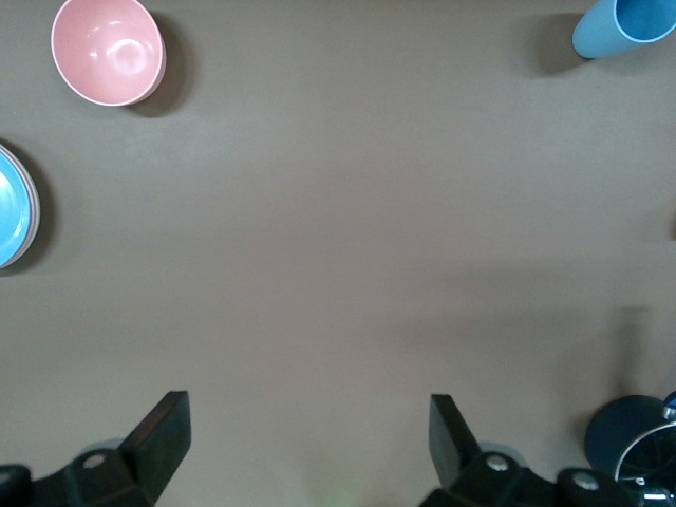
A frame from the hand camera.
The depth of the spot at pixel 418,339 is 62 cm.
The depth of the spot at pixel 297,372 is 63 cm.
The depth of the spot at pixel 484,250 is 60 cm.
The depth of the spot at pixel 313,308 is 61 cm.
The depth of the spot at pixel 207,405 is 64 cm.
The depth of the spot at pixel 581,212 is 59 cm.
